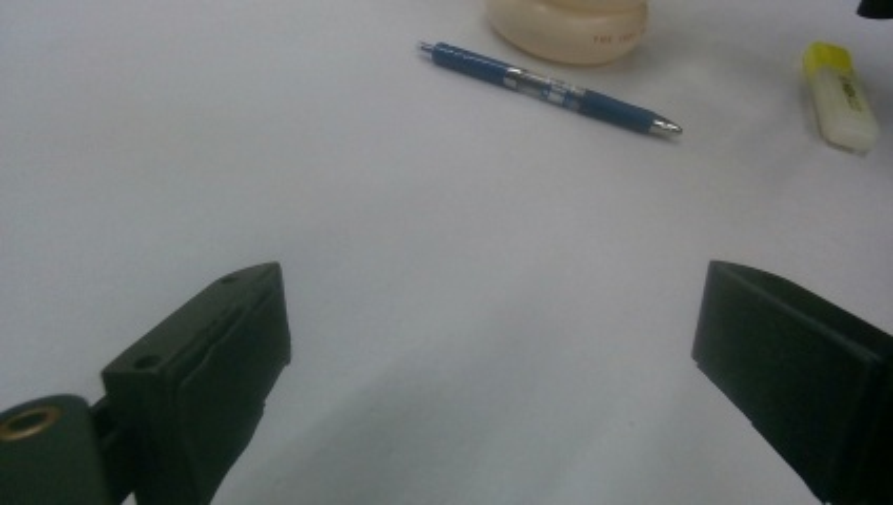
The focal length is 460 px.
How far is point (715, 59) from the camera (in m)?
0.314
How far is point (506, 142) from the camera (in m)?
0.223
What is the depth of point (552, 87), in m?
0.244
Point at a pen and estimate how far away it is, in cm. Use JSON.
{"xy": [548, 87], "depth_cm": 24.4}
